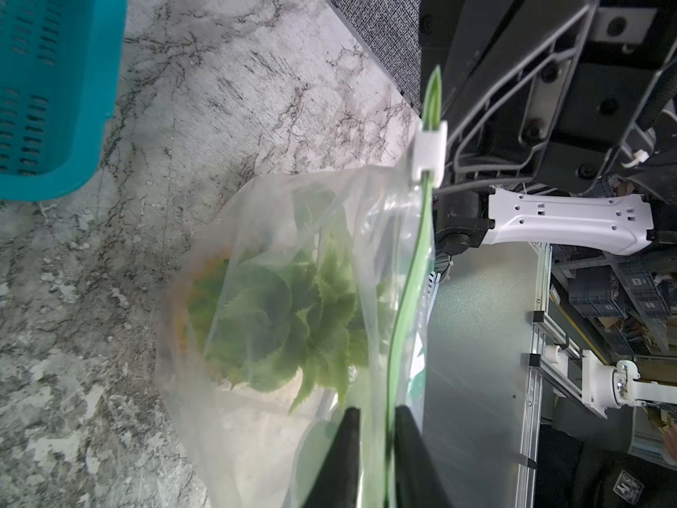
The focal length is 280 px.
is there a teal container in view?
yes, part of a teal one shows in the top left corner.
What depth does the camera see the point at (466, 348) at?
52.7cm
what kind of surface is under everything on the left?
a grey and white marble-patterned surface
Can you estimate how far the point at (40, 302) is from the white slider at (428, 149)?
32.2cm
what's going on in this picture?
a robot's dark gripper is at a clear zip bag with a leafy green plant-like item inside, with a teal basket and other robot parts around it.
